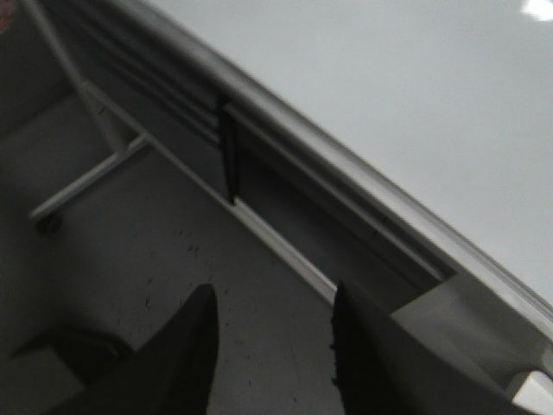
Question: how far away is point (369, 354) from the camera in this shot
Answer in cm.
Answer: 8.5 cm.

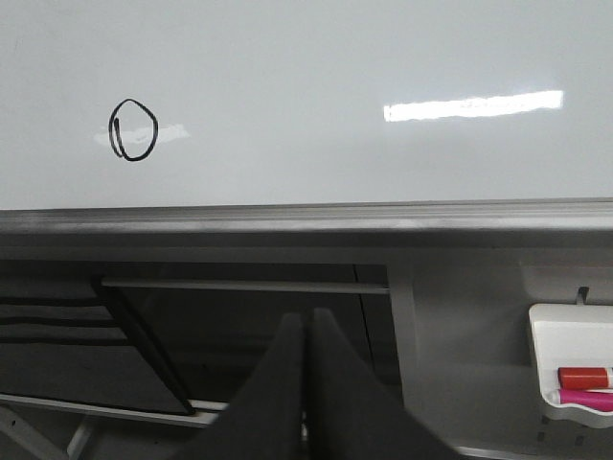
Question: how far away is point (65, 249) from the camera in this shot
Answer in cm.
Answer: 41.8 cm.

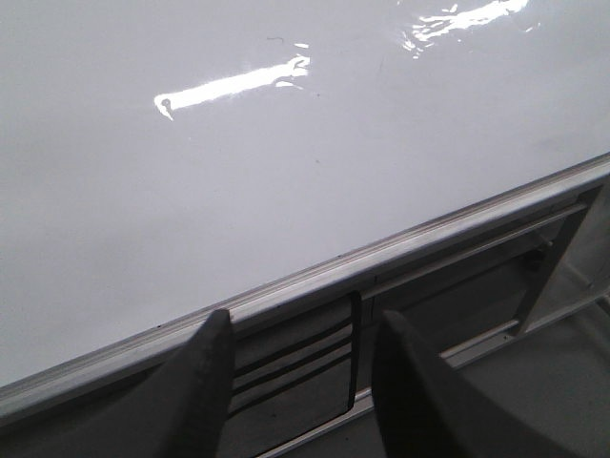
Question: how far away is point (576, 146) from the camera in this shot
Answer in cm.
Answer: 40.6 cm.

